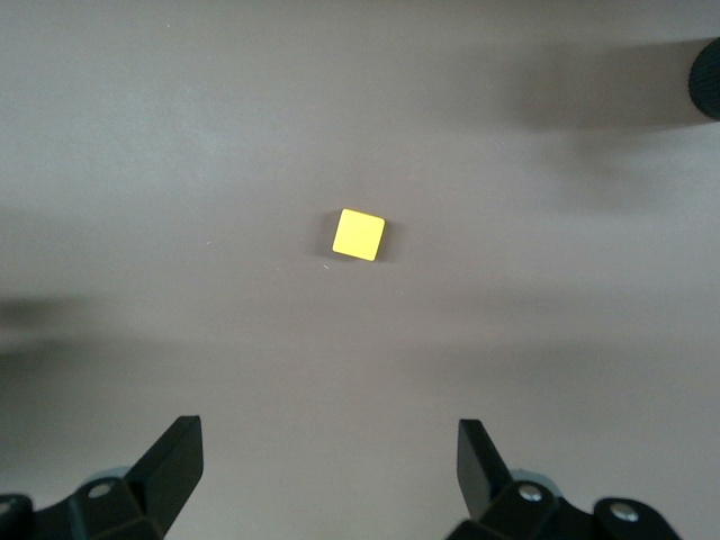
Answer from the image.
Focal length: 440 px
Q: Quick sanity check: is the yellow block closer than 20 cm to the end effector tips?
Options: No | Yes
A: No
